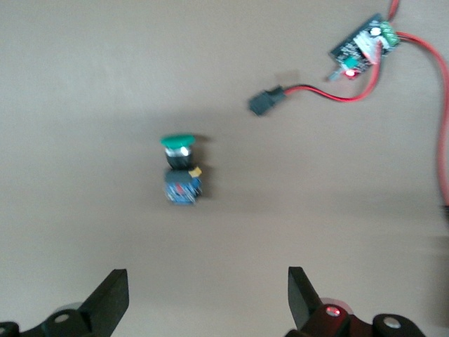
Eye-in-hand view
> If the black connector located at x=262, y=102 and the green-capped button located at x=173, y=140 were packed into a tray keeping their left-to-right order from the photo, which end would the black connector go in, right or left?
right
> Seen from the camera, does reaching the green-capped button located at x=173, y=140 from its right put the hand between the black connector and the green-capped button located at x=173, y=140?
yes
